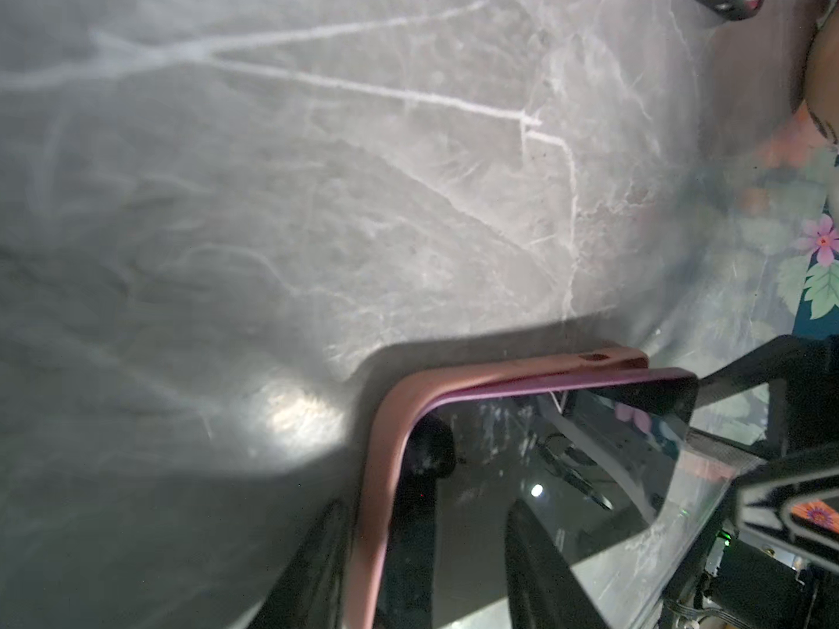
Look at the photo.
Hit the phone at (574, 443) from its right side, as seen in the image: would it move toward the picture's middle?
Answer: yes
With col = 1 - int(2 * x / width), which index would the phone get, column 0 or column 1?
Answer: column 0
